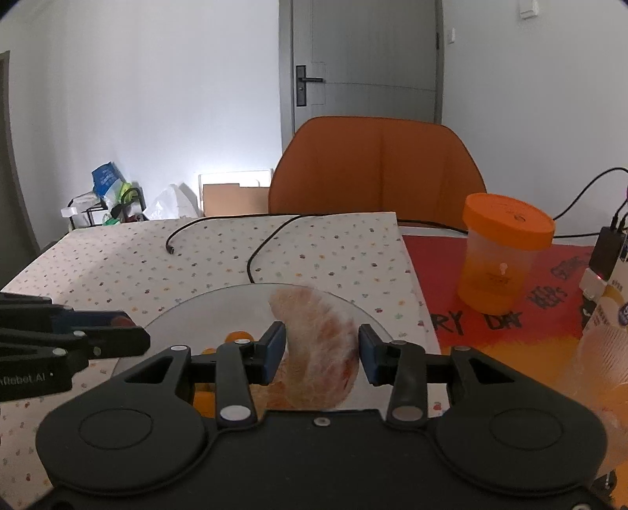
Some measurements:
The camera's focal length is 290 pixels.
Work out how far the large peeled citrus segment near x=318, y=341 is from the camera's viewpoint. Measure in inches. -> 4.9 inches from the camera.
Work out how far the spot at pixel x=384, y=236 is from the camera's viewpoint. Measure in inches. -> 16.3 inches from the camera.
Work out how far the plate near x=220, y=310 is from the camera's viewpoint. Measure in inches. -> 9.5 inches from the camera.
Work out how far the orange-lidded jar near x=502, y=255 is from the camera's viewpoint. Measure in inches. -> 9.3 inches from the camera.
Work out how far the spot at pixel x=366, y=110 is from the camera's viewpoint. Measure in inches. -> 55.9 inches from the camera.
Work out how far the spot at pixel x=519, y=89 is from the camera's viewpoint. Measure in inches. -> 26.7 inches from the camera.
